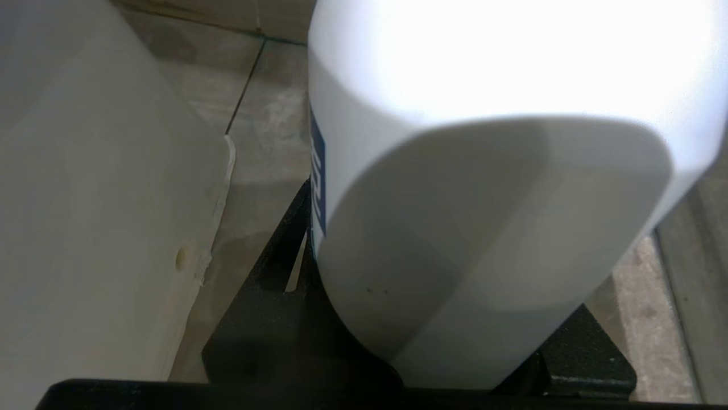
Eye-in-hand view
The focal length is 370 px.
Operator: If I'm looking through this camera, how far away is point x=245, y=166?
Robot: 0.349m
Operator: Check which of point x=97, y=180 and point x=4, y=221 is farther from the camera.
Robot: point x=97, y=180
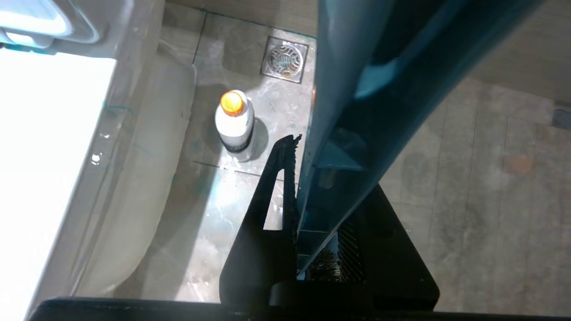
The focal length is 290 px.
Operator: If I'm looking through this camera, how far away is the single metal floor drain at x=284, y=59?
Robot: 0.728m
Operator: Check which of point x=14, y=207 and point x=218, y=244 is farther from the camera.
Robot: point x=218, y=244
